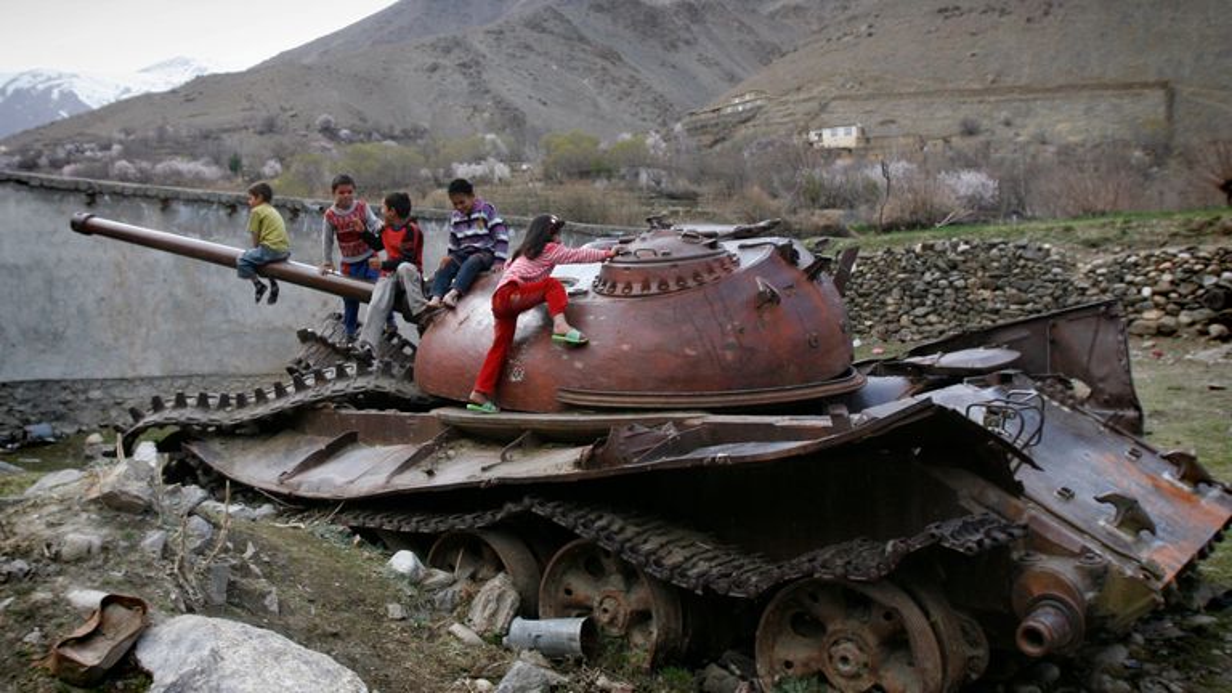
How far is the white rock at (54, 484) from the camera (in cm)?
596.5
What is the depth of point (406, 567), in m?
5.957
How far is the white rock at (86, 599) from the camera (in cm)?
438.3
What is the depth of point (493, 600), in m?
5.582
